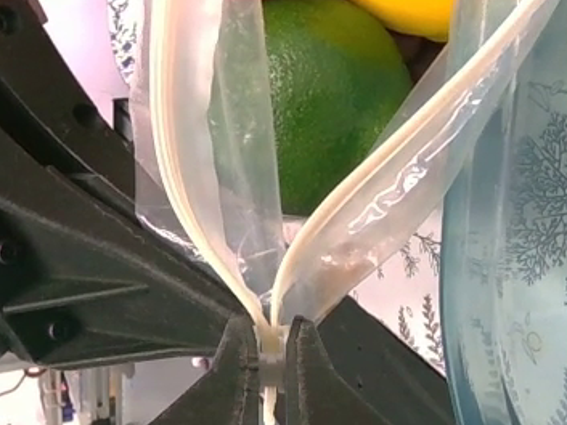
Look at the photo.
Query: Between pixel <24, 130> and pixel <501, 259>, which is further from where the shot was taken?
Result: pixel <501, 259>
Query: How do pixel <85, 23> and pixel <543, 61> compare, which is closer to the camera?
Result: pixel <543, 61>
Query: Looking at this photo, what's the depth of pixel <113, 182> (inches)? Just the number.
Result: 6.6
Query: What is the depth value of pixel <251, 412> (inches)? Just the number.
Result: 3.5
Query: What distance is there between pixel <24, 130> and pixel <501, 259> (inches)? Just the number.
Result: 6.5
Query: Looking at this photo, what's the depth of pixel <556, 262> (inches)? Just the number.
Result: 8.2
